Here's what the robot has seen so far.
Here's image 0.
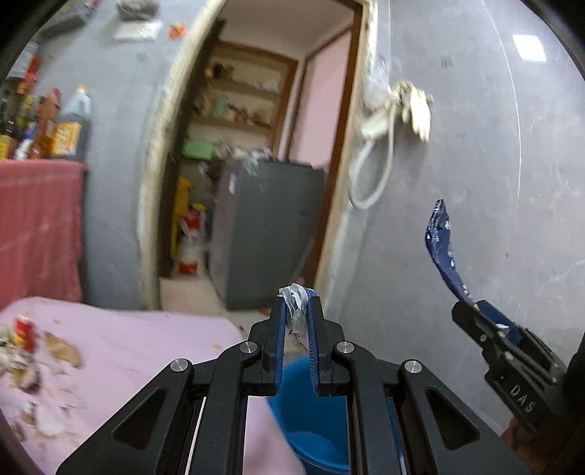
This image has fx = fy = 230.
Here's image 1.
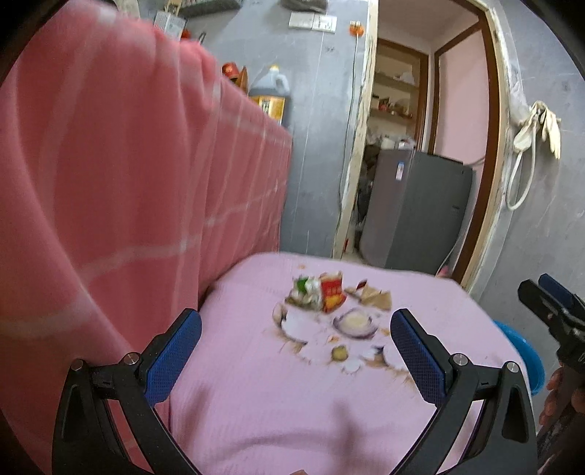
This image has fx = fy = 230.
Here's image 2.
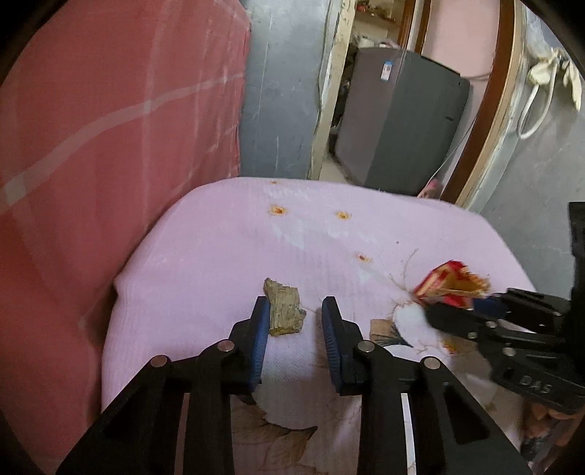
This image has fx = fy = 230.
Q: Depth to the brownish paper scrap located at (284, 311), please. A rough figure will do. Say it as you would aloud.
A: Twelve centimetres
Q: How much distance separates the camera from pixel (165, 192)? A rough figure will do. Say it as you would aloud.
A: Eighteen centimetres
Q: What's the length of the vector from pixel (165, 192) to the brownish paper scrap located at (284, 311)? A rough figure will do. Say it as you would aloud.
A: Sixteen centimetres
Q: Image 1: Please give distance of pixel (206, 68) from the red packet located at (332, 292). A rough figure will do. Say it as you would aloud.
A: Twenty-five centimetres
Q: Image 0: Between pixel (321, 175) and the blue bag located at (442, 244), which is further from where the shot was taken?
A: Pixel (321, 175)
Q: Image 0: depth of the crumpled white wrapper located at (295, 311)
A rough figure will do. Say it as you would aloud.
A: Eleven centimetres
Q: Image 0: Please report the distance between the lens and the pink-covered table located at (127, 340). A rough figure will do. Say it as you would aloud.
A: Twenty-two centimetres
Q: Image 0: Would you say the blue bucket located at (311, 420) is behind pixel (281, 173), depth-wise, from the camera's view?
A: Nope
